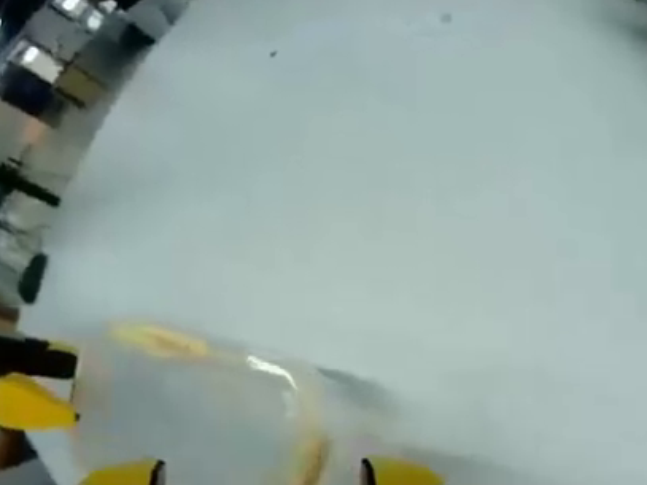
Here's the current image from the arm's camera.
Camera-to-point (48, 248) range in m? Leave out the unit.
0.484
Camera-to-point (329, 108) range in m? Leave out the unit.
0.288
Camera-to-point (350, 46) range in m? Leave out the unit.
0.325
Camera-to-point (507, 239) range in m? Leave out the unit.
0.181
Camera-to-point (430, 261) range in m? Leave out the unit.
0.194
Camera-to-point (250, 285) range in m? Leave out the unit.
0.238
